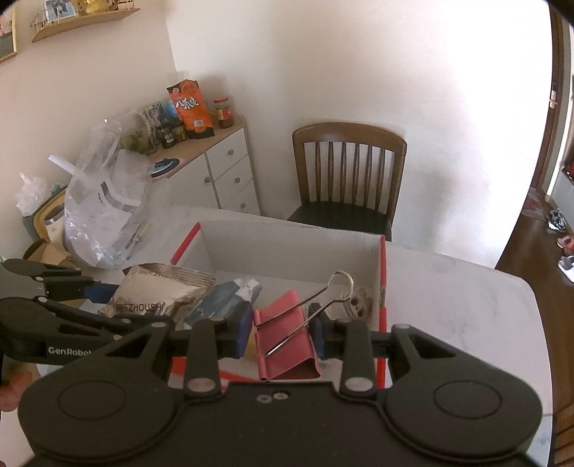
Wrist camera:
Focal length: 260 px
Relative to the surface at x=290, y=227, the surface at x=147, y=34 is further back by 17.0 inches.
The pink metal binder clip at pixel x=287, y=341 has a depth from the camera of 4.8 inches.
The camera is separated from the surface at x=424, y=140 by 33.9 inches.
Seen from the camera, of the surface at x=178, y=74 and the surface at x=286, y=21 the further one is the surface at x=178, y=74.
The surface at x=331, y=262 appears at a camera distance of 15.2 inches.
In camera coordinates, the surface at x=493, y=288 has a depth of 14.1 inches.
